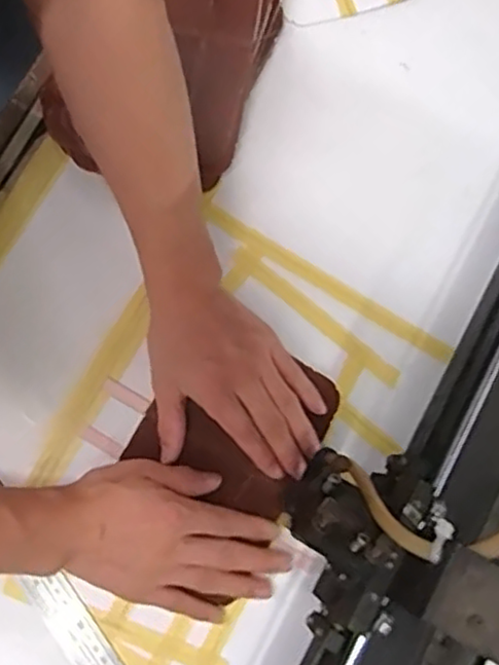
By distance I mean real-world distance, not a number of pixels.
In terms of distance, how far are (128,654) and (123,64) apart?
41.4 centimetres

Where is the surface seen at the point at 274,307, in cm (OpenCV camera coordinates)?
(1.8, -2.1, 56.6)

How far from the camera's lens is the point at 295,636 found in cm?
52.7

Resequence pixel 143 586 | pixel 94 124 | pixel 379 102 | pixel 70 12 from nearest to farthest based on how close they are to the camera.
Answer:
pixel 70 12 < pixel 94 124 < pixel 143 586 < pixel 379 102

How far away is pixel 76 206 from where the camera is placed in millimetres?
554

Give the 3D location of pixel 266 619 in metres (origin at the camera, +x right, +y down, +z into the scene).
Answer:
(0.011, 0.215, 0.531)

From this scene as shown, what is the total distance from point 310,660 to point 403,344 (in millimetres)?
268

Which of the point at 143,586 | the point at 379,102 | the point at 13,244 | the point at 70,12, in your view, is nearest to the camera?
the point at 70,12

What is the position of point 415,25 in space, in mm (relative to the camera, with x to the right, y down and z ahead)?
(145, -274, 623)

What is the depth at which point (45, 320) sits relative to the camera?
549 mm

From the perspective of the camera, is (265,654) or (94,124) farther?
(265,654)

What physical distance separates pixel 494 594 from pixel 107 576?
26.4cm

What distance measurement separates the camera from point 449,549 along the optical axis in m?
0.346

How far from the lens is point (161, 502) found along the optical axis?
485 millimetres

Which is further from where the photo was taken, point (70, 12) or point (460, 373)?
point (460, 373)

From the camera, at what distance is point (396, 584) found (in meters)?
0.382

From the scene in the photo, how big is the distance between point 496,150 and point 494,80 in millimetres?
67

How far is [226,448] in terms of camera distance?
54.5 cm

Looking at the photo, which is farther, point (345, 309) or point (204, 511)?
point (345, 309)

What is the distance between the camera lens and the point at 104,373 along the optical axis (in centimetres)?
54.6

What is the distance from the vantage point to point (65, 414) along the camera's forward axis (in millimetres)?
539

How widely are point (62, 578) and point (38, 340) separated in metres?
0.184

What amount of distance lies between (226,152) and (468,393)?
27.4cm
